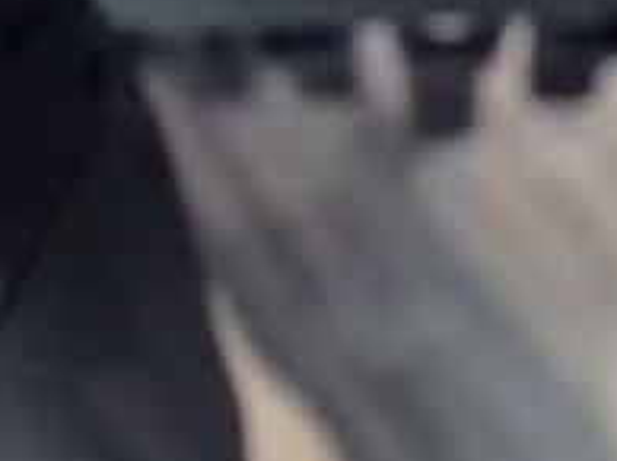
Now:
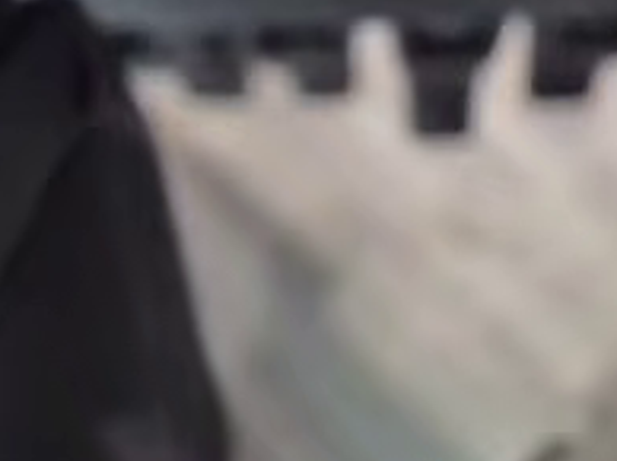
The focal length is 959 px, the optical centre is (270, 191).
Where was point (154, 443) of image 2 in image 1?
on the gripper
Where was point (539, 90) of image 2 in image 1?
on the gripper
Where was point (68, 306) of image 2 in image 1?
on the gripper
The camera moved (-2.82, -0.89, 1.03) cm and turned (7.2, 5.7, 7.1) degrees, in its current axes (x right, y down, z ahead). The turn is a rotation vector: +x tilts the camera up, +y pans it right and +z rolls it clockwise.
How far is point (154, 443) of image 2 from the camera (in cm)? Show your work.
Same point in image 1: it moves with the camera, so can't triangulate
Depth by eye ≈ 6.8 cm
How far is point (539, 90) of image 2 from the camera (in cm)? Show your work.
Same point in image 1: it moves with the camera, so can't triangulate
Depth by eye ≈ 10.2 cm
